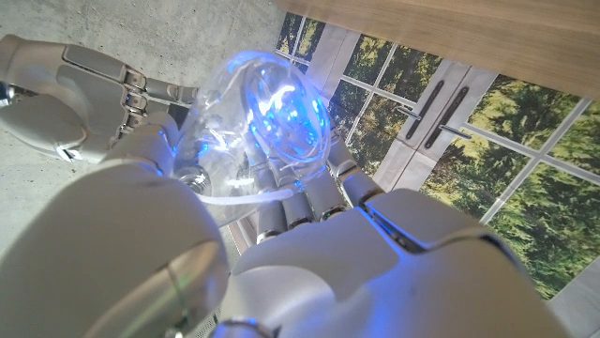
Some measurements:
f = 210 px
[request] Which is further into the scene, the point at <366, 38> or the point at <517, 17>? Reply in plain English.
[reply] The point at <366, 38>, it's more distant.
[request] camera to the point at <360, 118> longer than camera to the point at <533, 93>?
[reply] yes
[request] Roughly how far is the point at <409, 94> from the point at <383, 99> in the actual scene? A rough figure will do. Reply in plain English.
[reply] That's roughly 57 mm.
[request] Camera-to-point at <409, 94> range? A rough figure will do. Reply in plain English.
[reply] Around 478 mm.
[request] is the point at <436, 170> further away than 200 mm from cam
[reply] yes
